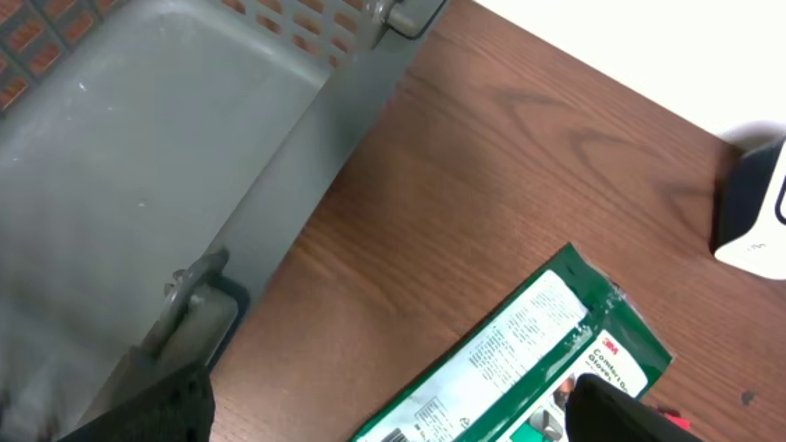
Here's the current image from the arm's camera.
Prompt: How far ahead, along the approach direction, is the green packet from the gripper fingers?
Response: Still 7.1 in.

Prompt: Should the TCP slide left or right to align with the green packet?
Response: That's right.

Prompt: Where does the green packet lie vertically with respect to the gripper's line of approach, according to the wrist camera?
Response: 8.8 in down in the tool frame.

